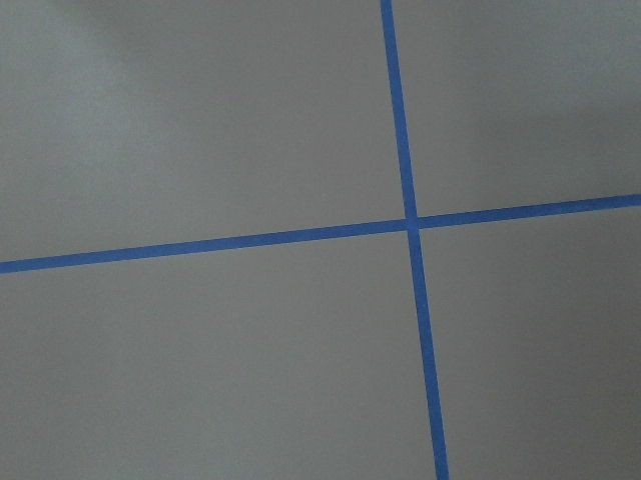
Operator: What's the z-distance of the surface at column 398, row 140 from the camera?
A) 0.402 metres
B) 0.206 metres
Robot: A
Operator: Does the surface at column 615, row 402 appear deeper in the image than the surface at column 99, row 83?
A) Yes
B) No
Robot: B
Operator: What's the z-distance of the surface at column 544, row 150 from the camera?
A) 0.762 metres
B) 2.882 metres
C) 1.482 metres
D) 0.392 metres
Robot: D
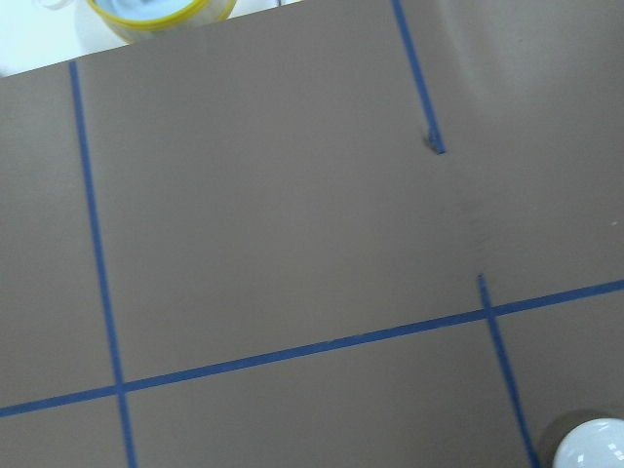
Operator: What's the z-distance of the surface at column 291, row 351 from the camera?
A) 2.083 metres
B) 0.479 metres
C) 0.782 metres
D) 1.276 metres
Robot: B
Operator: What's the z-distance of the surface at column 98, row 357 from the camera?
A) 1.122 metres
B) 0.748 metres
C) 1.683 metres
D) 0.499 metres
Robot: D
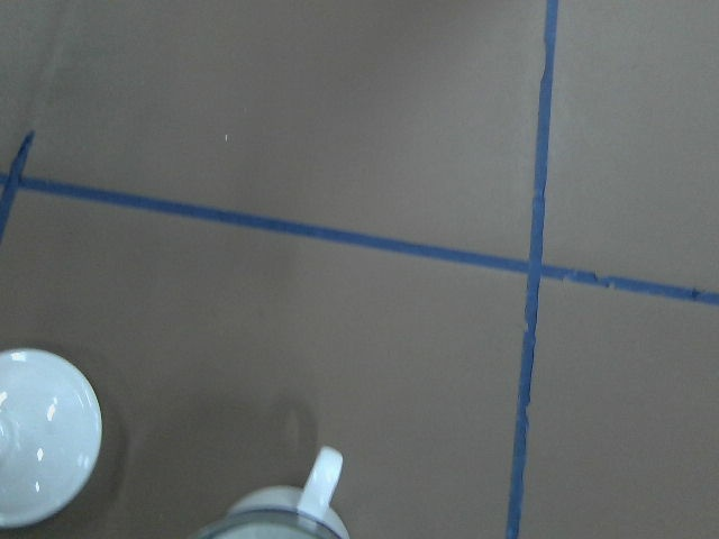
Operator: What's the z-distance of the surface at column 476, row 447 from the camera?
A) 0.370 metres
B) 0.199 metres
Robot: A
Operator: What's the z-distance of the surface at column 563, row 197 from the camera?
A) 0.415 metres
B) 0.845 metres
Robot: A
